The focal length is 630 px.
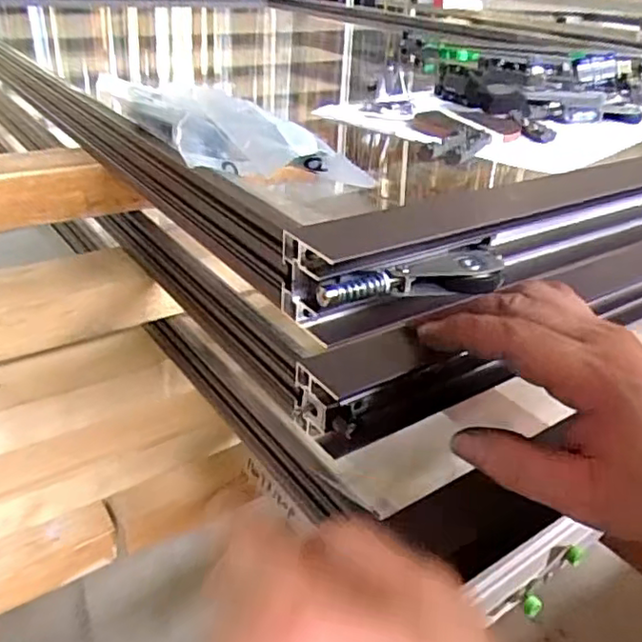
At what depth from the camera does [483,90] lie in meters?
0.512

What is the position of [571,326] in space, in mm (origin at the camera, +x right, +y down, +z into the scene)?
(116, 2, 293)

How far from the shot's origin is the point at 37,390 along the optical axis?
477 mm

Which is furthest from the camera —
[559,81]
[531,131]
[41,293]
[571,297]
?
[559,81]

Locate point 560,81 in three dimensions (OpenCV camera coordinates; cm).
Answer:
(24.2, -24.2, 63.2)

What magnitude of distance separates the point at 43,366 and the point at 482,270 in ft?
1.162

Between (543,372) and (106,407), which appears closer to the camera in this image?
(543,372)

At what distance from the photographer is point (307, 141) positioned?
31.3 centimetres

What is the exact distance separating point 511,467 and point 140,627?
0.559 metres

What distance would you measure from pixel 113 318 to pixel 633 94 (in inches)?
21.44

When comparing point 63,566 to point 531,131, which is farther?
point 63,566

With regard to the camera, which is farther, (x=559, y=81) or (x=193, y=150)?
(x=559, y=81)

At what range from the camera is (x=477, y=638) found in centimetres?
17.6

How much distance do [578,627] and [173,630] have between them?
453 millimetres

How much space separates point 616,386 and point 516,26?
2.354 meters

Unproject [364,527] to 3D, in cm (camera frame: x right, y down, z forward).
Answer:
(1.5, 6.9, 21.3)

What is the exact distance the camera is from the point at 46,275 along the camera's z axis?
17.37 inches

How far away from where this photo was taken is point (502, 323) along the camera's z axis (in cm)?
28.6

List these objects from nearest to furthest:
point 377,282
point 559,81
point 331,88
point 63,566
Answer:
point 377,282, point 63,566, point 559,81, point 331,88

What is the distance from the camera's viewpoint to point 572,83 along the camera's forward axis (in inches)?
25.14

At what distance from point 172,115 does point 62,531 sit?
0.367m

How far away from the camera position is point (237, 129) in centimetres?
33.1

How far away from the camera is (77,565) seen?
538 millimetres
